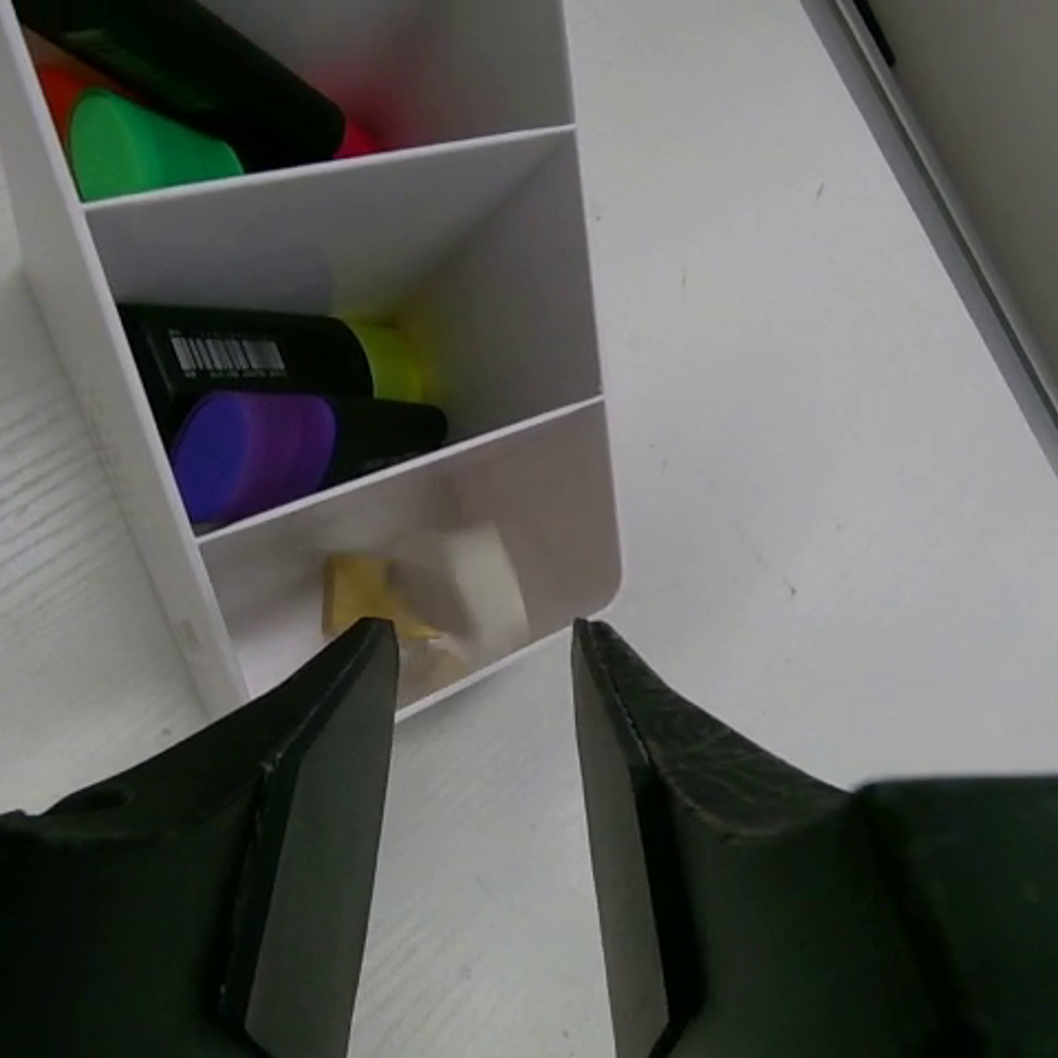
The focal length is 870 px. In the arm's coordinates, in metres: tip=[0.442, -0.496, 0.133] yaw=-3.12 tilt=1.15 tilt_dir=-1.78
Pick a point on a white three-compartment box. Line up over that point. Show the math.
White three-compartment box: pixel (448, 236)
Where the gripper would land: (320, 668)
Offset right in the picture ≈ 0.006 m
Offset up in the picture ≈ 0.095 m
Picture right, in the arm's axes = (cos(yaw), sin(yaw)) = (cos(-3.12), sin(-3.12)) = (-1.000, -0.022)
Picture up, in the arm's axes = (-sin(yaw), cos(yaw)) = (0.022, -1.000)
Move = offset right * picture right + offset up * picture up = 0.006 * (-1.000, -0.022) + 0.095 * (0.022, -1.000) = (-0.004, -0.095) m
New position = tip + move = (0.442, -0.496) + (-0.004, -0.095) = (0.438, -0.591) m
Length of the move = sqrt((-0.004)^2 + (-0.095)^2) = 0.095 m
Already lined up (within 0.02 m)? 0.095 >= 0.02, so no
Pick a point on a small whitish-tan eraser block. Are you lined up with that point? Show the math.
Small whitish-tan eraser block: pixel (360, 594)
Where the gripper would land: (320, 668)
Offset right in the picture ≈ 0.007 m
Offset up in the picture ≈ 0.020 m
Picture right, in the arm's axes = (cos(yaw), sin(yaw)) = (cos(-3.12), sin(-3.12)) = (-1.000, -0.022)
Picture up, in the arm's axes = (-sin(yaw), cos(yaw)) = (0.022, -1.000)
Move = offset right * picture right + offset up * picture up = 0.007 * (-1.000, -0.022) + 0.020 * (0.022, -1.000) = (-0.007, -0.020) m
New position = tip + move = (0.442, -0.496) + (-0.007, -0.020) = (0.435, -0.516) m
Length of the move = sqrt((-0.007)^2 + (-0.020)^2) = 0.021 m
Lined up (within 0.02 m)? 0.021 >= 0.02, so no
